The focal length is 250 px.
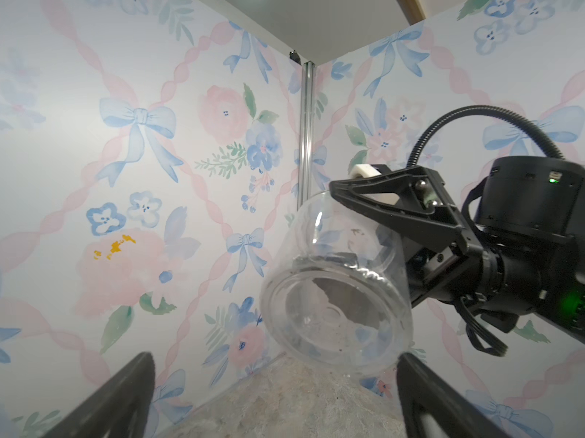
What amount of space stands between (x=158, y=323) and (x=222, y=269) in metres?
0.190

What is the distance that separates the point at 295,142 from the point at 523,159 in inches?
27.51

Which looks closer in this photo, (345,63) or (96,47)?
(96,47)

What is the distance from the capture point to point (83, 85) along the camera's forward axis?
0.420m

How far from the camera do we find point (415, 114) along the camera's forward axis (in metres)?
0.662

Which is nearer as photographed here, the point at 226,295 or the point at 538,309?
the point at 538,309

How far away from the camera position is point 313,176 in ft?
2.904

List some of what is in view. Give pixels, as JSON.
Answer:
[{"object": "clear jar", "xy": [333, 299]}]

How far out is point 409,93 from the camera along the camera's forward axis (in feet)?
2.192

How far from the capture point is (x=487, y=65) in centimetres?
56.3

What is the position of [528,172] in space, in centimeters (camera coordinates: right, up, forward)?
(18.6, 3.4, 20.5)

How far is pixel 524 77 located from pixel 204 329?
891mm

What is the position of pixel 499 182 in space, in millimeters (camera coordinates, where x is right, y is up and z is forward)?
(179, 29, 222)

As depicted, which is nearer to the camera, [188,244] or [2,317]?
[2,317]

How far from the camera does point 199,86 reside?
0.584 m

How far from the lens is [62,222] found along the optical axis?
1.326 feet

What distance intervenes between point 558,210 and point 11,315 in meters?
0.676

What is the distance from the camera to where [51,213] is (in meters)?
0.393
